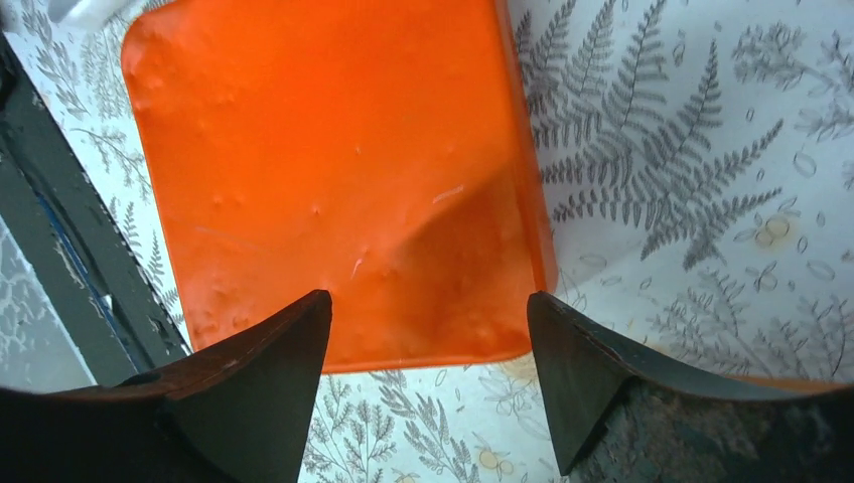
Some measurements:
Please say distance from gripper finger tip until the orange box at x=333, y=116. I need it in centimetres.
9.2 centimetres

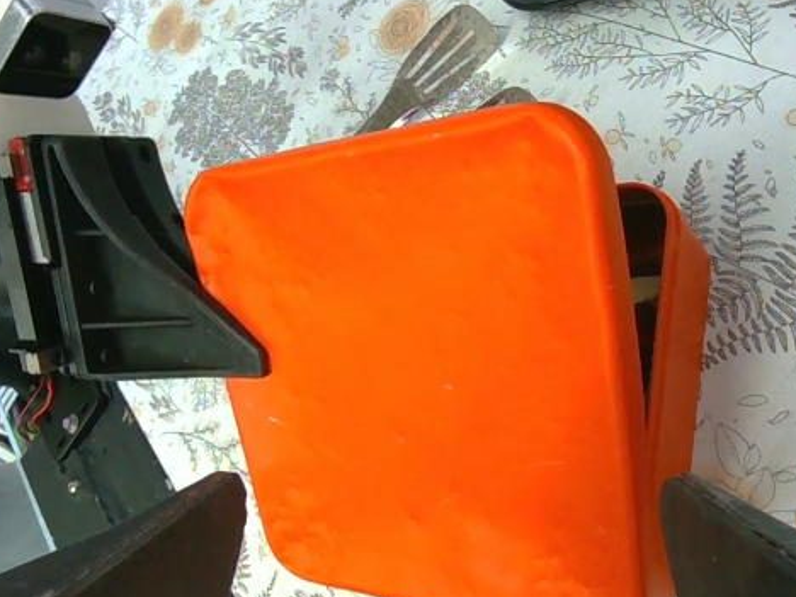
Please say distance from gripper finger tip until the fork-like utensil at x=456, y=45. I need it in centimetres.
38.3 centimetres

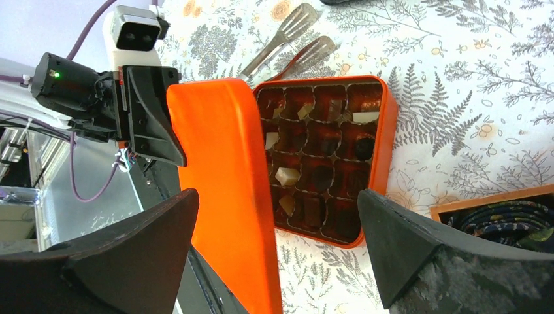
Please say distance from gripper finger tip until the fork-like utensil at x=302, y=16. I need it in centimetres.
38.6 centimetres

